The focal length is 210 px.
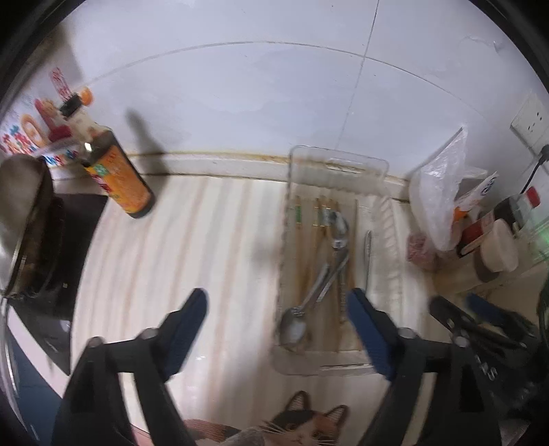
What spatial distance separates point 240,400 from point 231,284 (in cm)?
16.9

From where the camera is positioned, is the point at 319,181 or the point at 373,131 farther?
the point at 319,181

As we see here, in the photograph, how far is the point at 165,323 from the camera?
76 millimetres

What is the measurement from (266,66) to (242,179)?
200mm

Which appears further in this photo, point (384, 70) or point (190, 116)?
point (190, 116)

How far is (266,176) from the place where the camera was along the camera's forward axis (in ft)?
1.127

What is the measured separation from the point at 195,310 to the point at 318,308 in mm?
211

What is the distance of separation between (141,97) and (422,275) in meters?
0.519

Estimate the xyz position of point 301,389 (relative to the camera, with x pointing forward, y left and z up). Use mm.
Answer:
(220, -34, -209)

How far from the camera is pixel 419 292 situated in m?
0.273

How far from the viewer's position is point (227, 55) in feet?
0.536

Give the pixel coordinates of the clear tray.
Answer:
[338, 161]

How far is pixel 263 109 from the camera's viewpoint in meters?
0.237

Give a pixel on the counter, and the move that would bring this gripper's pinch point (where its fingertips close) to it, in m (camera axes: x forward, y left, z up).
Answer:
(178, 261), offset (0.158, 0.144, -0.009)

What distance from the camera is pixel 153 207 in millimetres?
324

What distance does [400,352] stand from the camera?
2.43 inches

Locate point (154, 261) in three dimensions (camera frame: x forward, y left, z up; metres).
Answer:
(0.286, 0.189, -0.045)

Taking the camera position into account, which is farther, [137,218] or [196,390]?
[137,218]

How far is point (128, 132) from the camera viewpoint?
0.884 ft

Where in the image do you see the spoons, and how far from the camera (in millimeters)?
(319,278), 283 millimeters
